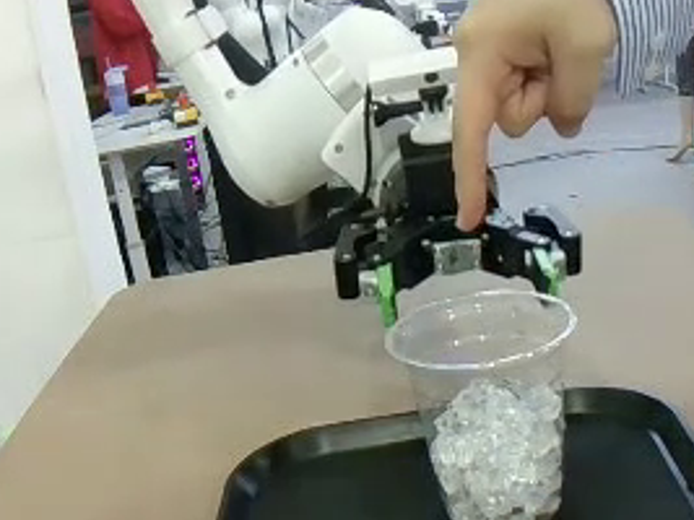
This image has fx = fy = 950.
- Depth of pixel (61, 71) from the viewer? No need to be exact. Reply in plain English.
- The z-distance from the camera to pixel (61, 71) is 1.9 meters.
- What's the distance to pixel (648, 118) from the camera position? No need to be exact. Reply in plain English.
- The distance between the lens and pixel (648, 118) is 5.3 meters.
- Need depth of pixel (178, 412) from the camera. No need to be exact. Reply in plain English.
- The distance between the lens and pixel (178, 412) is 0.7 meters.
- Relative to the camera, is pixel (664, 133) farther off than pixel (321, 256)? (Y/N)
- Y
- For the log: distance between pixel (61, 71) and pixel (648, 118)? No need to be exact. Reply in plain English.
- The straight-line distance between pixel (61, 71) and pixel (648, 118) is 4.1 meters.
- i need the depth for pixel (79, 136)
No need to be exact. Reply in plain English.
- From where the picture was taken, pixel (79, 136) is about 2.0 meters away.
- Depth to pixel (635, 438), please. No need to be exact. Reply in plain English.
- The distance from the camera to pixel (635, 438) comes out to 0.5 meters.
